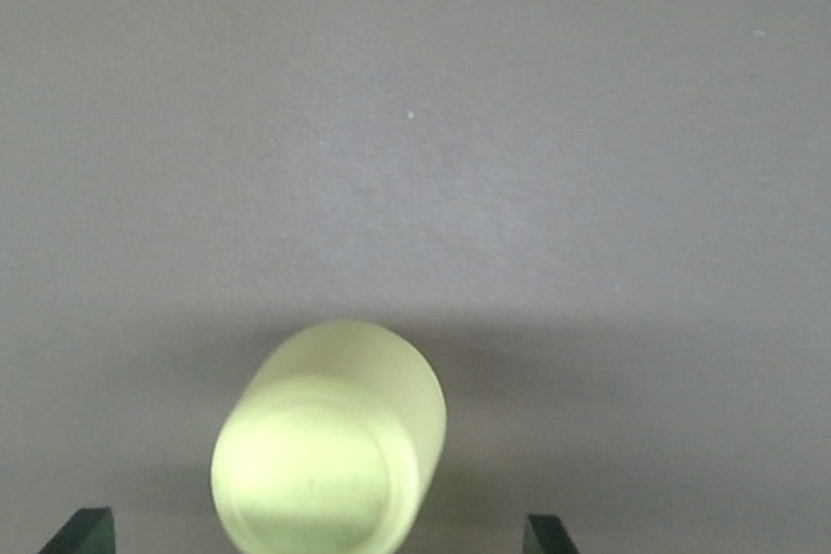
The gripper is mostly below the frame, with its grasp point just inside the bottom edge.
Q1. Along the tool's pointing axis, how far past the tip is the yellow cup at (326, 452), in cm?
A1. ~1.8 centimetres.

